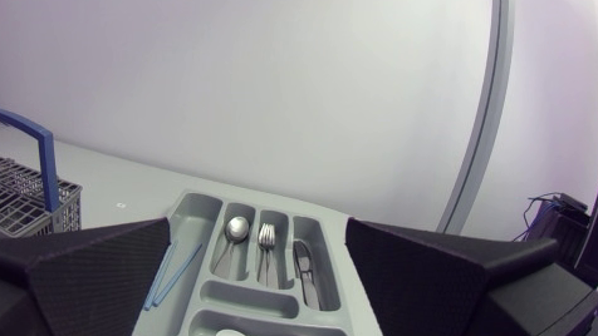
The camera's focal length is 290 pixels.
Query: From the camera's point of view, which is nearer: the organizer at pixel (191, 212) or the point at (381, 168)?
A. the point at (381, 168)
B. the organizer at pixel (191, 212)
Result: B. the organizer at pixel (191, 212)
Query: Is the point at (204, 108) or is the point at (359, 309) the farther one from the camera?
A. the point at (204, 108)
B. the point at (359, 309)
Result: A. the point at (204, 108)
Query: which one closer to camera, the point at (266, 30) or the point at (288, 176)?
A. the point at (288, 176)
B. the point at (266, 30)
Result: B. the point at (266, 30)
Query: In terms of depth, which comes first from the camera: the point at (210, 171) or the point at (25, 179)?
A. the point at (210, 171)
B. the point at (25, 179)
Result: B. the point at (25, 179)
Query: Find the real distance, not the image one, between the organizer at pixel (191, 212) and the point at (381, 168).
A. 29.7 centimetres
B. 56.4 centimetres
C. 107.1 centimetres
D. 15.6 centimetres
Result: B. 56.4 centimetres
